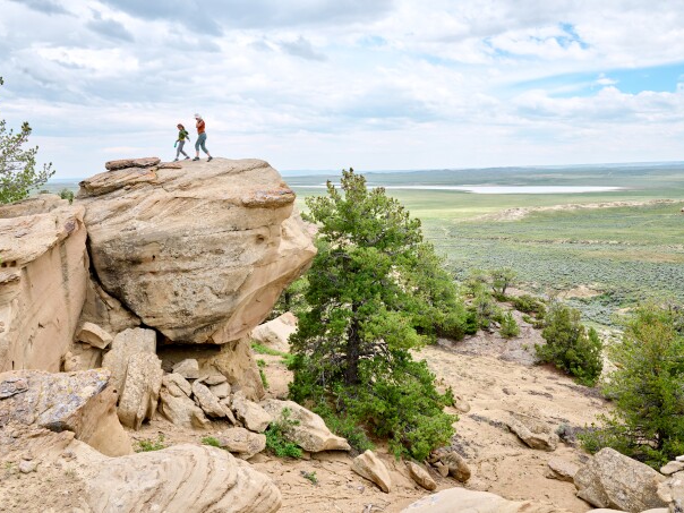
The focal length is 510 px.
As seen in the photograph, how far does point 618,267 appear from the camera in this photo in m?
76.0

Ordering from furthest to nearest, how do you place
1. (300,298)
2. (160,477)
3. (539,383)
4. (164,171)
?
(300,298) > (539,383) > (164,171) > (160,477)

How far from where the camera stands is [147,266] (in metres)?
15.7

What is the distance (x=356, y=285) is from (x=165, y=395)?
745 cm

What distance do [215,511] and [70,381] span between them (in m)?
4.17

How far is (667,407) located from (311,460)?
42.4 feet

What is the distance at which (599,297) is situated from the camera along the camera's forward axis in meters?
59.8

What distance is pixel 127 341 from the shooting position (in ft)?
50.4

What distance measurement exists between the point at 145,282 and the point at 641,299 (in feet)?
182

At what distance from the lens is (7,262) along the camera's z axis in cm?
1245

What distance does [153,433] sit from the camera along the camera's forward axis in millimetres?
13274

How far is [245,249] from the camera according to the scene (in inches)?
650

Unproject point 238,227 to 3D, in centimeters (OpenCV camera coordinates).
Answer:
(-332, -94, 1636)

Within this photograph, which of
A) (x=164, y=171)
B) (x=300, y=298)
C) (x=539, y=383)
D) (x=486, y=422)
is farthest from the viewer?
(x=300, y=298)

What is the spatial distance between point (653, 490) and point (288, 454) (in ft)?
35.1

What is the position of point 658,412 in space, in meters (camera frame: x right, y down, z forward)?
(11.44, 5.66, 18.90)

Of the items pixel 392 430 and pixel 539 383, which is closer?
pixel 392 430

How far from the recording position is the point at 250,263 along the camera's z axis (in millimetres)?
16589

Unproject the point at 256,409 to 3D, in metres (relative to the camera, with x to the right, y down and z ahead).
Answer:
(-2.58, 4.60, 15.43)

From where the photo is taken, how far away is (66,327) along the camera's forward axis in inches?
575

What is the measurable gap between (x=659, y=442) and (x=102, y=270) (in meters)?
20.3

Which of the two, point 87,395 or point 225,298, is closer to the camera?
point 87,395

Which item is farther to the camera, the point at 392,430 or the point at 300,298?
the point at 300,298
